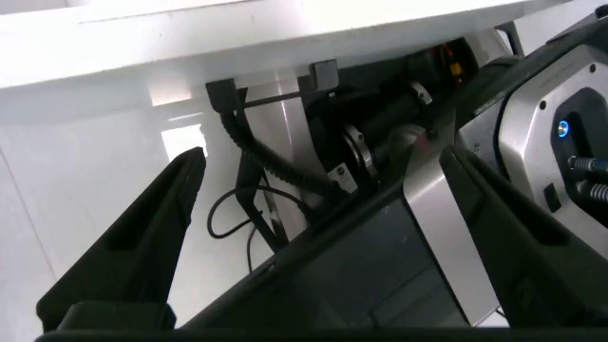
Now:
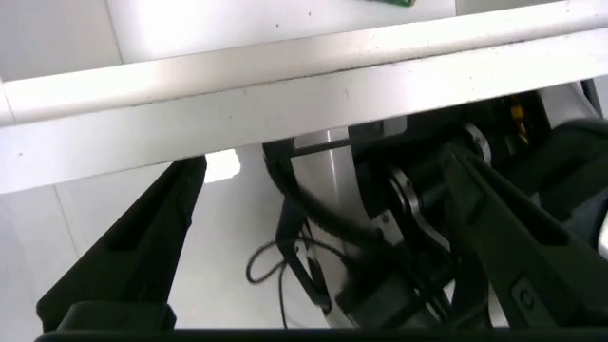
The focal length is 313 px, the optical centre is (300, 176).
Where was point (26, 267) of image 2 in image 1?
out of view
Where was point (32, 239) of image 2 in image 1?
out of view
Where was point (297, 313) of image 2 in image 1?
hidden
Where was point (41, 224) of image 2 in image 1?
out of view
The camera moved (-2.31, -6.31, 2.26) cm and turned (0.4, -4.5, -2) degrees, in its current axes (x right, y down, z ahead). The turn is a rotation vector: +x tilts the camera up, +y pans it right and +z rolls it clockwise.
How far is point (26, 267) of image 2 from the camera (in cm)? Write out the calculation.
Match in image 1: out of view, so can't triangulate
Estimated depth ≈ 60.5 cm
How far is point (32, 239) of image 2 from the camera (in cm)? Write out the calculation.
Match in image 1: out of view, so can't triangulate
Estimated depth ≈ 59.8 cm
